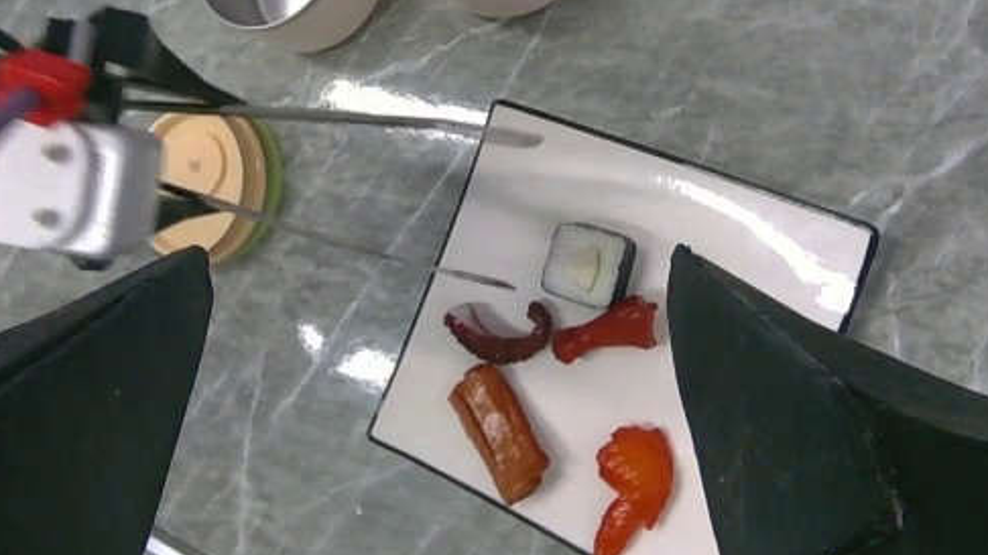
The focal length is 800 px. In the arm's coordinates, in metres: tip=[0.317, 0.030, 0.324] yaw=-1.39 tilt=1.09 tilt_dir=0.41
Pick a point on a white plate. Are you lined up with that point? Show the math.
White plate: pixel (753, 236)
Where the gripper would land, going straight down: (694, 287)
Error right in the picture ≈ 0.033 m
Error up in the picture ≈ 0.025 m
Picture right, in the arm's axes = (cos(yaw), sin(yaw)) = (cos(-1.39), sin(-1.39)) = (0.180, -0.984)
Picture up, in the arm's axes = (-sin(yaw), cos(yaw)) = (0.984, 0.180)
Move = error right * picture right + error up * picture up = 0.033 * (0.180, -0.984) + 0.025 * (0.984, 0.180) = (0.031, -0.028) m
New position = tip + move = (0.317, 0.030) + (0.031, -0.028) = (0.348, 0.002) m
Length of the move = sqrt(0.031^2 + (-0.028)^2) = 0.042 m
Lined up (within 0.02 m)? 0.042 >= 0.02, so no
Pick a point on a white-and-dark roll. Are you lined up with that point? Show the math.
White-and-dark roll: pixel (588, 265)
Where the gripper would land, going straight down: (694, 287)
Error right in the picture ≈ -0.050 m
Error up in the picture ≈ 0.012 m
Picture right, in the arm's axes = (cos(yaw), sin(yaw)) = (cos(-1.39), sin(-1.39)) = (0.180, -0.984)
Picture up, in the arm's axes = (-sin(yaw), cos(yaw)) = (0.984, 0.180)
Move = error right * picture right + error up * picture up = -0.050 * (0.180, -0.984) + 0.012 * (0.984, 0.180) = (0.003, 0.051) m
New position = tip + move = (0.317, 0.030) + (0.003, 0.051) = (0.320, 0.081) m
Length of the move = sqrt(0.003^2 + 0.051^2) = 0.051 m
Lined up (within 0.02 m)? 0.051 >= 0.02, so no
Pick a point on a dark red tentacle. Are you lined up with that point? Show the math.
Dark red tentacle: pixel (499, 344)
Where the gripper would land, going straight down: (694, 287)
Error right in the picture ≈ -0.104 m
Error up in the picture ≈ -0.031 m
Picture right, in the arm's axes = (cos(yaw), sin(yaw)) = (cos(-1.39), sin(-1.39)) = (0.180, -0.984)
Picture up, in the arm's axes = (-sin(yaw), cos(yaw)) = (0.984, 0.180)
Move = error right * picture right + error up * picture up = -0.104 * (0.180, -0.984) + (-0.031) * (0.984, 0.180) = (-0.049, 0.097) m
New position = tip + move = (0.317, 0.030) + (-0.049, 0.097) = (0.268, 0.127) m
Length of the move = sqrt((-0.049)^2 + 0.097^2) = 0.109 m
Lined up (within 0.02 m)? 0.109 >= 0.02, so no
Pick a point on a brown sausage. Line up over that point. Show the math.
Brown sausage: pixel (499, 436)
Where the gripper would land, going straight down: (694, 287)
Error right in the picture ≈ -0.103 m
Error up in the picture ≈ -0.080 m
Picture right, in the arm's axes = (cos(yaw), sin(yaw)) = (cos(-1.39), sin(-1.39)) = (0.180, -0.984)
Picture up, in the arm's axes = (-sin(yaw), cos(yaw)) = (0.984, 0.180)
Move = error right * picture right + error up * picture up = -0.103 * (0.180, -0.984) + (-0.080) * (0.984, 0.180) = (-0.097, 0.087) m
New position = tip + move = (0.317, 0.030) + (-0.097, 0.087) = (0.220, 0.117) m
Length of the move = sqrt((-0.097)^2 + 0.087^2) = 0.130 m
Already lined up (within 0.02 m)? 0.130 >= 0.02, so no
